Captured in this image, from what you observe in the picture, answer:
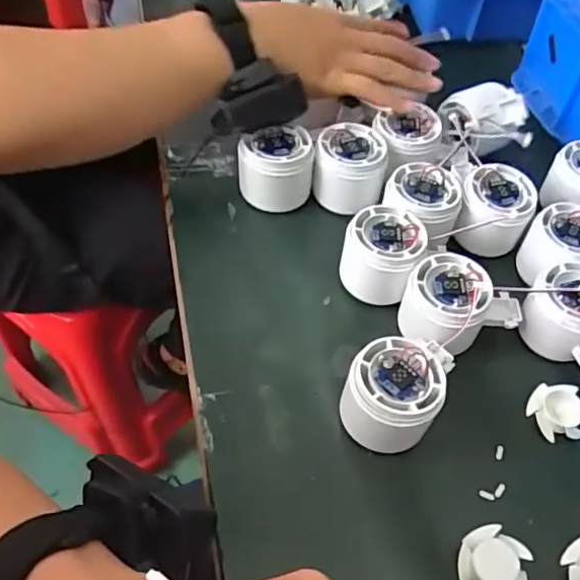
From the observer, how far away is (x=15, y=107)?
412 millimetres

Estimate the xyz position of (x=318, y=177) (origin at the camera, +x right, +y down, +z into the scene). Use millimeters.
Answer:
(24, -86, 462)

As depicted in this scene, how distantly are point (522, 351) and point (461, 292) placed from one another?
0.260 ft

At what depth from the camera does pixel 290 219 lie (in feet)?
1.600

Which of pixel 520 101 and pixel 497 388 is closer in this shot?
pixel 497 388

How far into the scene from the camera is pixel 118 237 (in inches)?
25.44

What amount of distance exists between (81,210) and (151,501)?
1.387 ft

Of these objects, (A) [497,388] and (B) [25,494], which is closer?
(B) [25,494]

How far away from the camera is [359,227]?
0.412 metres

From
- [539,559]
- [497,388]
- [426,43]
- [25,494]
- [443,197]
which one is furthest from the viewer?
[426,43]

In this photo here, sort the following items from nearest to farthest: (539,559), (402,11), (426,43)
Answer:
1. (539,559)
2. (426,43)
3. (402,11)

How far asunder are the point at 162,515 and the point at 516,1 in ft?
2.069

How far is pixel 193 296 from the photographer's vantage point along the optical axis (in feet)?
1.408

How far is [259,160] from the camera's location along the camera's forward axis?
455 millimetres

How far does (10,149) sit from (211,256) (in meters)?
0.145

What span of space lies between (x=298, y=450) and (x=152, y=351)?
626 millimetres

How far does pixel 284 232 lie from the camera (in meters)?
0.478

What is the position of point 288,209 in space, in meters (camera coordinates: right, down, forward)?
(0.000, -0.065, 0.490)

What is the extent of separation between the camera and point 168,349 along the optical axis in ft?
3.042

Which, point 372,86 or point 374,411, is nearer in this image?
point 374,411

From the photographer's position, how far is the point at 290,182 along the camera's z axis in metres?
0.464

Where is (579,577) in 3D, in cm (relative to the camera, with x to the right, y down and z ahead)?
(16.5, 16.4, 30.7)

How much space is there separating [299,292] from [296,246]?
47mm
